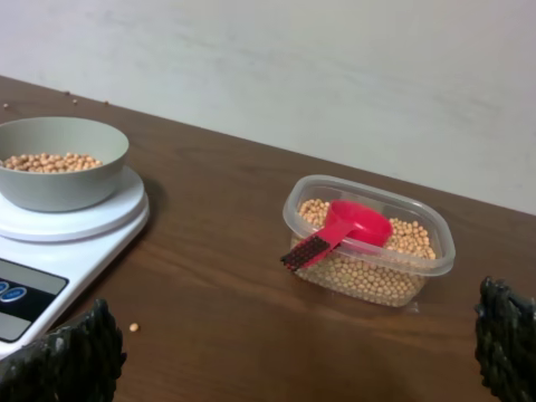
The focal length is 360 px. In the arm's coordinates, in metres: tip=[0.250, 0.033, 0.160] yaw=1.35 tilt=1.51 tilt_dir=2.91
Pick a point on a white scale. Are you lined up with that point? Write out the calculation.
White scale: at (20, 257)
Spot straight below the gripper: below the picture
Error right in the picture ≈ -0.187 m
Error up in the picture ≈ 0.159 m
Picture right, in the arm's axes = (cos(yaw), sin(yaw)) = (cos(1.35), sin(1.35)) = (0.219, 0.976)
Picture up, in the arm's axes = (-sin(yaw), cos(yaw)) = (-0.976, 0.219)
Move = error right · picture right + error up · picture up = -0.187 · (0.219, 0.976) + 0.159 · (-0.976, 0.219) = (-0.196, -0.148) m
Target = tip + move = (0.250, 0.033) + (-0.196, -0.148) = (0.054, -0.115) m
Length of the move = √((-0.196)² + (-0.148)²) = 0.246 m
Lined up (within 0.02 m)? 0.246 ≥ 0.02, so no
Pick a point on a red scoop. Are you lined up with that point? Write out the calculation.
Red scoop: at (310, 249)
Spot straight below the gripper: below the picture
Error right in the picture ≈ 0.034 m
Error up in the picture ≈ 0.157 m
Picture right, in the arm's axes = (cos(yaw), sin(yaw)) = (cos(1.35), sin(1.35)) = (0.219, 0.976)
Picture up, in the arm's axes = (-sin(yaw), cos(yaw)) = (-0.976, 0.219)
Move = error right · picture right + error up · picture up = 0.034 · (0.219, 0.976) + 0.157 · (-0.976, 0.219) = (-0.146, 0.068) m
Target = tip + move = (0.250, 0.033) + (-0.146, 0.068) = (0.104, 0.101) m
Length of the move = √((-0.146)² + 0.068²) = 0.161 m
Lined up (within 0.02 m)? 0.161 ≥ 0.02, so no
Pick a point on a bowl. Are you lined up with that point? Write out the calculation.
Bowl: at (70, 190)
Spot straight below the gripper: below the picture
Error right in the picture ≈ -0.164 m
Error up in the picture ≈ 0.197 m
Picture right, in the arm's axes = (cos(yaw), sin(yaw)) = (cos(1.35), sin(1.35)) = (0.219, 0.976)
Picture up, in the arm's axes = (-sin(yaw), cos(yaw)) = (-0.976, 0.219)
Move = error right · picture right + error up · picture up = -0.164 · (0.219, 0.976) + 0.197 · (-0.976, 0.219) = (-0.228, -0.117) m
Target = tip + move = (0.250, 0.033) + (-0.228, -0.117) = (0.022, -0.084) m
Length of the move = √((-0.228)² + (-0.117)²) = 0.256 m
Lined up (within 0.02 m)? 0.256 ≥ 0.02, so no
